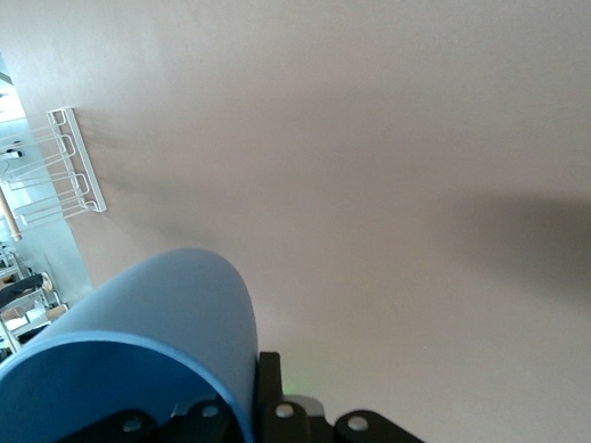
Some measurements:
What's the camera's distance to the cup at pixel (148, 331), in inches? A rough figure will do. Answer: 4 inches.
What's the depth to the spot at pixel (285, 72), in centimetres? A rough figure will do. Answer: 43 centimetres.
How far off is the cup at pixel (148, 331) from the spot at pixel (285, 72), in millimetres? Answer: 363 millimetres.
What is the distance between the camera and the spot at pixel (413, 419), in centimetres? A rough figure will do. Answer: 50 centimetres.
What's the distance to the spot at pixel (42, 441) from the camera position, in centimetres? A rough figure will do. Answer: 15 centimetres.
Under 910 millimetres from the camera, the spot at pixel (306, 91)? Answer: Yes.
